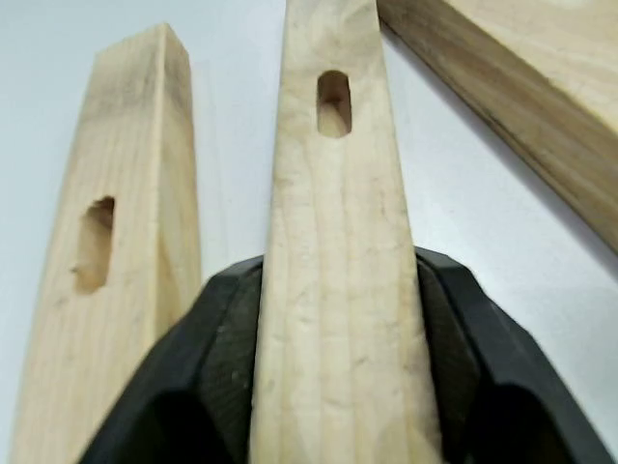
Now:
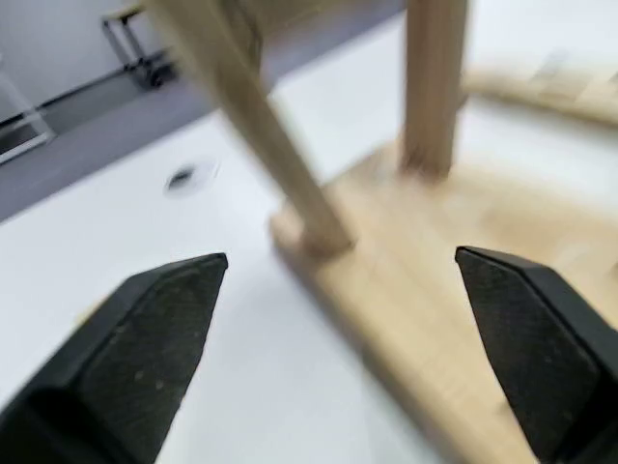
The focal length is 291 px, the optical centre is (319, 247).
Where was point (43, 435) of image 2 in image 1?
on the gripper
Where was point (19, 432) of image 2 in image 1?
on the gripper
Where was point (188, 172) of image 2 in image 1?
out of view
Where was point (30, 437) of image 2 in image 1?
on the gripper
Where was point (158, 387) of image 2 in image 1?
on the gripper
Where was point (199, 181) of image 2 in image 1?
out of view
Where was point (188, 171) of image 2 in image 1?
out of view
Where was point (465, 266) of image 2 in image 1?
on the gripper
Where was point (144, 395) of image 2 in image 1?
on the gripper
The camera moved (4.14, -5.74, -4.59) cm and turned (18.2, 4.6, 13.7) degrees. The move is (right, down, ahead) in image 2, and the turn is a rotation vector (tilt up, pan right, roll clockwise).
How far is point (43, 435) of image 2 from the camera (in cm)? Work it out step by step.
Same point in image 1: it moves with the camera, so can't triangulate
Depth by eye ≈ 4.3 cm
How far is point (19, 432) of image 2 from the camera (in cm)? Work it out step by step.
Same point in image 1: it moves with the camera, so can't triangulate
Depth by eye ≈ 4.0 cm
